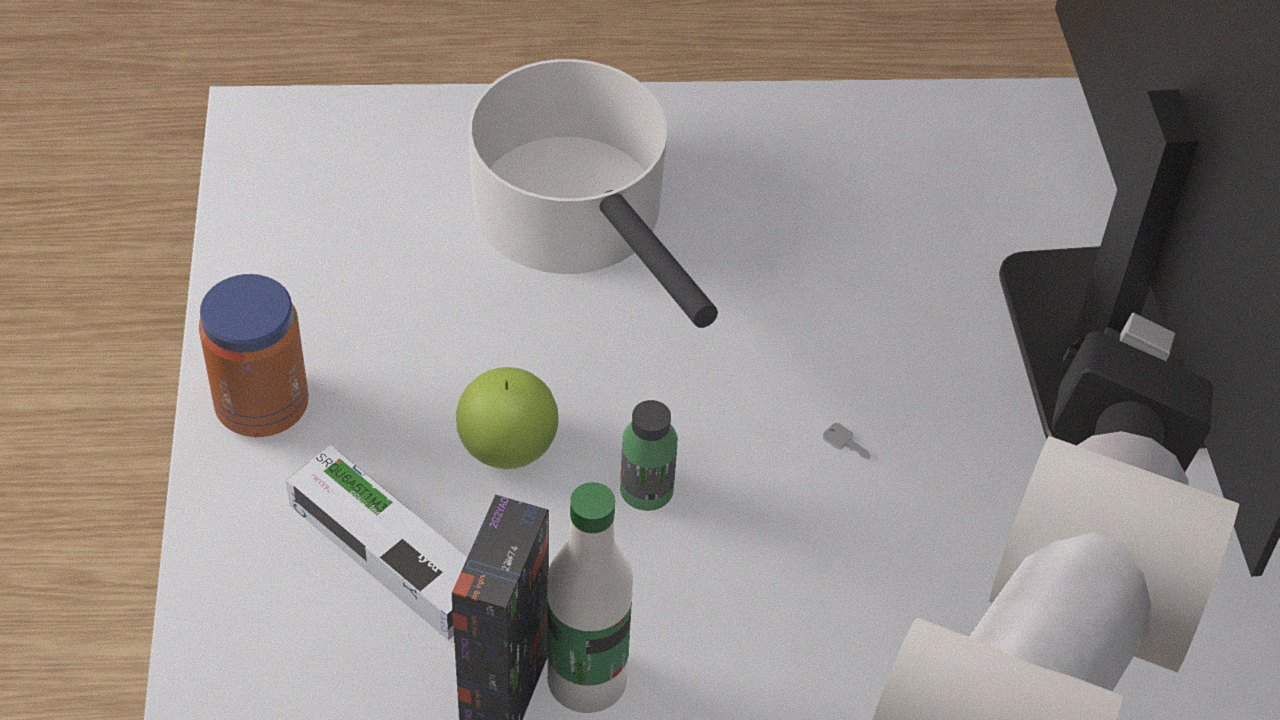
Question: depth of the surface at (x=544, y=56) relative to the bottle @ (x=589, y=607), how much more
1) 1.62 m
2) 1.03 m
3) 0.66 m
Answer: 1

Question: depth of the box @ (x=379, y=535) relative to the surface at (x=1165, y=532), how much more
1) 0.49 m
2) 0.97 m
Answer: 1

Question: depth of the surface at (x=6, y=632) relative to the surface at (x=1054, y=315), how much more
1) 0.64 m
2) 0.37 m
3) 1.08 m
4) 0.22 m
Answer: 1

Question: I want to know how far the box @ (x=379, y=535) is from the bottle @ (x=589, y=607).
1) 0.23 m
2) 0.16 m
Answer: 1

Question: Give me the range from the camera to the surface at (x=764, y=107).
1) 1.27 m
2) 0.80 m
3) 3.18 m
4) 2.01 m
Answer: 4

